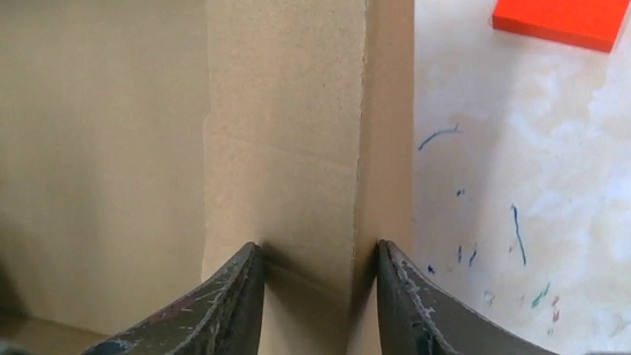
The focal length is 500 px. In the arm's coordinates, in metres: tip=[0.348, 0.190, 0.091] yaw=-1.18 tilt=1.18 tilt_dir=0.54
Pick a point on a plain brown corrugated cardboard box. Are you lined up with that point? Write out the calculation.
Plain brown corrugated cardboard box: pixel (156, 120)
Where the gripper would land if lowered vertically: (321, 252)
Offset right in the image ≈ -0.079 m
Offset up in the image ≈ 0.061 m
Image right, in the arm's axes = (cos(yaw), sin(yaw)) = (cos(-1.18), sin(-1.18)) = (0.381, -0.925)
Image up, in the arm's axes = (-sin(yaw), cos(yaw)) = (0.925, 0.381)
Move = offset right × image right + offset up × image up = -0.079 × (0.381, -0.925) + 0.061 × (0.925, 0.381) = (0.026, 0.096) m
Target = tip + move = (0.348, 0.190) + (0.026, 0.096) = (0.374, 0.286) m
Distance to move = √(0.026² + 0.096²) = 0.099 m
Lined up (within 0.02 m)? 0.099 ≥ 0.02, so no
